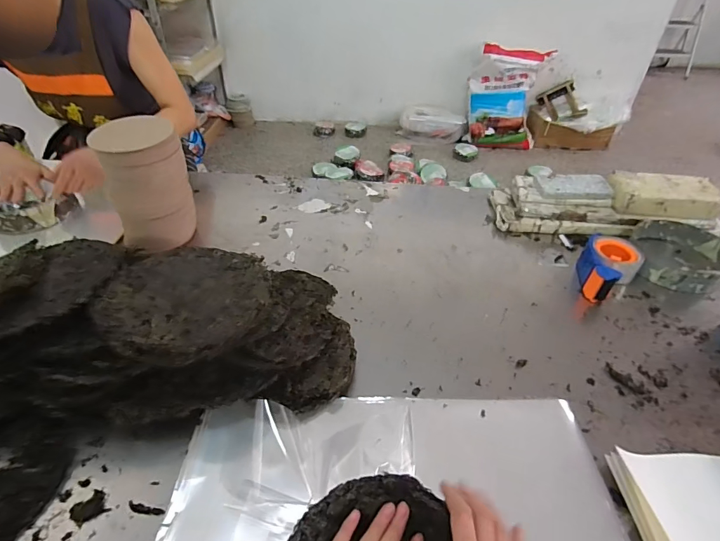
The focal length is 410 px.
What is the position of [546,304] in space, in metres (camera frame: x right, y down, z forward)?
(0.341, 0.062, 0.748)

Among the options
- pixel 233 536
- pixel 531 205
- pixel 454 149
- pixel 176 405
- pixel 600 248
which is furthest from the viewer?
pixel 454 149

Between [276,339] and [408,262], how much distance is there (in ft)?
1.175

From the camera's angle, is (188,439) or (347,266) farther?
(347,266)

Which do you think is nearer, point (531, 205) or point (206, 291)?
point (206, 291)

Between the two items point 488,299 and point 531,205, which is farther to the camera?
point 531,205

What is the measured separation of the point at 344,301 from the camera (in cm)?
73.8

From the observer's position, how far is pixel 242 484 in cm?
47.7

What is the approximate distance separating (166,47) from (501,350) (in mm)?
2602

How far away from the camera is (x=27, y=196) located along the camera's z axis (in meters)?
0.884

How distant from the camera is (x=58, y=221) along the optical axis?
88.4 cm

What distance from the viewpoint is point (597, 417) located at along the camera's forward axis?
0.580 metres

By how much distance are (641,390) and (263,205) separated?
814mm

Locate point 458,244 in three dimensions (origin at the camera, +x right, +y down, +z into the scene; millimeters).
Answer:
(213, -57, 884)

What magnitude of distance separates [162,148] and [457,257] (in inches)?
23.63

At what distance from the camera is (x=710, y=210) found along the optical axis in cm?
84.8

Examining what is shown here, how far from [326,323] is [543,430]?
0.331 metres

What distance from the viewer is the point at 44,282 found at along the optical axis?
20.56 inches

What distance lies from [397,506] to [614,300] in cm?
59.0

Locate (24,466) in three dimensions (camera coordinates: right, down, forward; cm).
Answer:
(-41.5, 24.1, 50.4)

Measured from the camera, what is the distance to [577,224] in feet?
2.963

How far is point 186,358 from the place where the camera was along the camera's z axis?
0.473 m

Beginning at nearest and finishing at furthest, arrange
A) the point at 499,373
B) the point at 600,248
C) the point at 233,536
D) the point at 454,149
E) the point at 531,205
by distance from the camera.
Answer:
the point at 233,536 → the point at 499,373 → the point at 600,248 → the point at 531,205 → the point at 454,149
